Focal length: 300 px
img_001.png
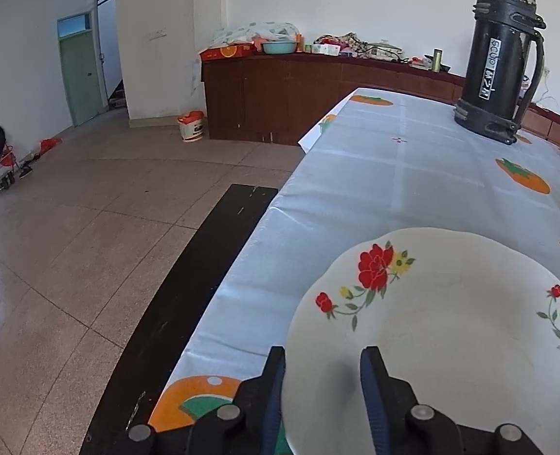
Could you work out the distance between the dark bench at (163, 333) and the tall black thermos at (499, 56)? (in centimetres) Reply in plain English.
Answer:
My estimate is 78.6 cm.
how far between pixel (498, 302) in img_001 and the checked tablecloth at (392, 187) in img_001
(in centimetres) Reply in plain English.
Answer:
About 15.1 cm apart.
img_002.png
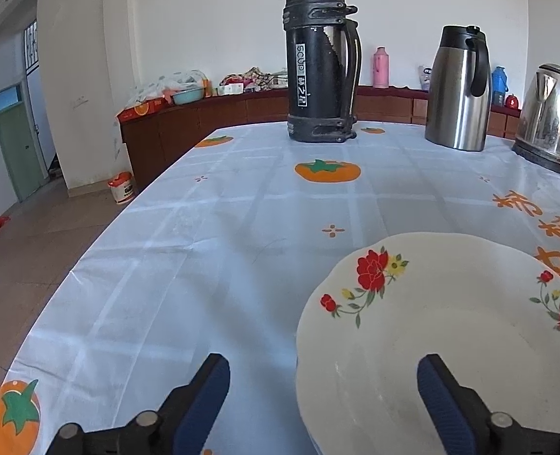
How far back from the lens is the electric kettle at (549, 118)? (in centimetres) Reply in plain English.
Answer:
Looks like 41.9 cm.
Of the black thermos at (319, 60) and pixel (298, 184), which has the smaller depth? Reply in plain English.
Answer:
Pixel (298, 184), I think.
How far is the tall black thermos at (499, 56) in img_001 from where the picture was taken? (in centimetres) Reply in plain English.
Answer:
Estimated at 34.2 cm.
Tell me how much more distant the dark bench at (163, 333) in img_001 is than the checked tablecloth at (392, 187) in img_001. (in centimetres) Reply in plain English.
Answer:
The gap is 25.9 cm.
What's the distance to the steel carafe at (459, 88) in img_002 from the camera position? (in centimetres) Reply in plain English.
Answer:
The camera is 44.5 cm from the steel carafe at (459, 88) in img_002.
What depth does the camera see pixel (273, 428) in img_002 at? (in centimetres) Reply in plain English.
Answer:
It's about 12.2 cm away.
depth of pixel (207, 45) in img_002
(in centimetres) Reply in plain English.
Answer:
230.3 cm, roughly.
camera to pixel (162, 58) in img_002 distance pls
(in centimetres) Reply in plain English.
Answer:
Its depth is about 239.3 cm.
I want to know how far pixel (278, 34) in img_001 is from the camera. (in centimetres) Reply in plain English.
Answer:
Roughly 216.9 cm.
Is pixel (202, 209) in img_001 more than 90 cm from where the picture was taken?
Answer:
Yes
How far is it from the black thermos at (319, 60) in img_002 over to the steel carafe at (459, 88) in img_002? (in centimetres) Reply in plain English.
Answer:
Somewhere around 26.2 cm.
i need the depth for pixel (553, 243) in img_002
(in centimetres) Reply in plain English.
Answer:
Depth: 22.2 cm.
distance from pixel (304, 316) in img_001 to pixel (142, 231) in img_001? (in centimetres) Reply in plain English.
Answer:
Straight line: 175.0 cm.
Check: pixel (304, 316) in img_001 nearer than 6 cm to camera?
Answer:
No
